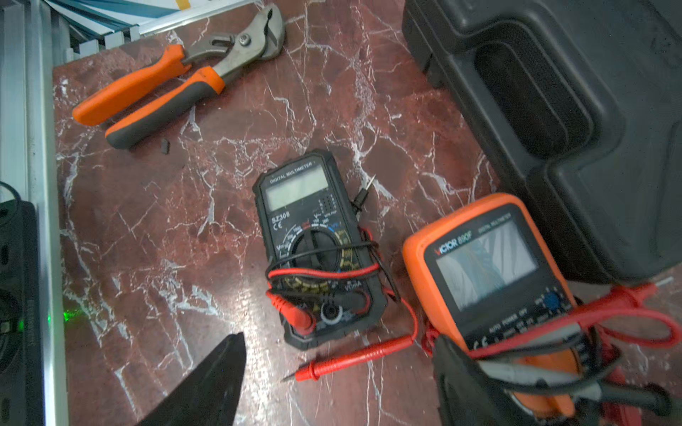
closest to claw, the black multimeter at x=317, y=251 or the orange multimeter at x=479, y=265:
The black multimeter.
